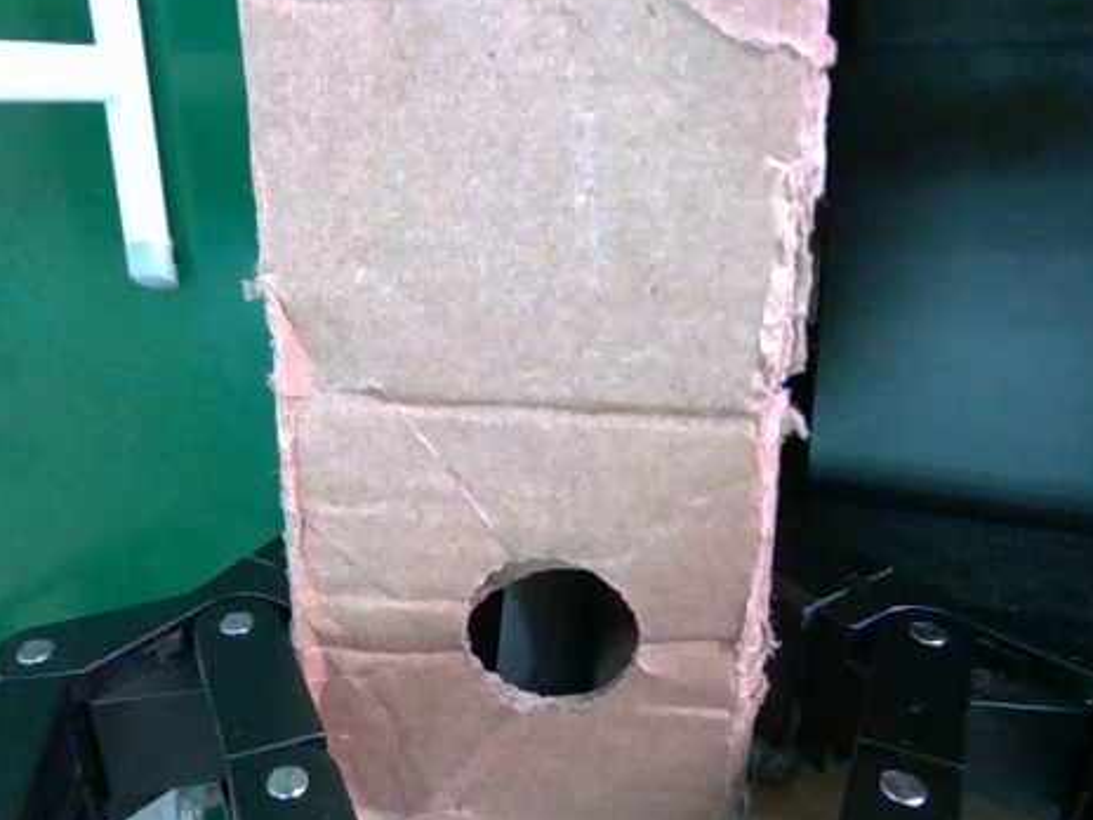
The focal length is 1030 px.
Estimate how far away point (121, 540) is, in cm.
155.6
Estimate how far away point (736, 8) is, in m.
0.093
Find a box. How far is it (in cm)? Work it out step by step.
Position in the image: (524, 241)
Opposite edges: (276, 415), (783, 415)
Size in pixels = 783 - 276 = 507 px
Real size ~ 5.4 cm
Distance from the camera = focal length * real size / size in pixels = 1030 * 5.4 / 507 = 11.0 cm
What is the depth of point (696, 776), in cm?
11.8
